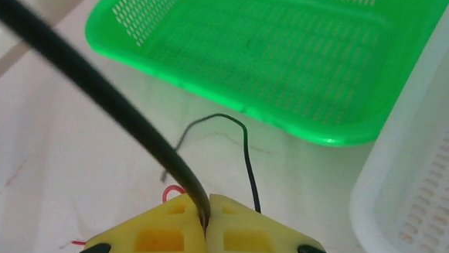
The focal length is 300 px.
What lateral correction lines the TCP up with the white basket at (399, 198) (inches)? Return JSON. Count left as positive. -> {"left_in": -6.9}
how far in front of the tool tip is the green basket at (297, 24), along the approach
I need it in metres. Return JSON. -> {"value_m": 0.349}
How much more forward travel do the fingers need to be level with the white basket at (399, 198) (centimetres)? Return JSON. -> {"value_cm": 13.4}
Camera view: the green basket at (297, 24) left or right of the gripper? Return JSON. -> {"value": "right"}
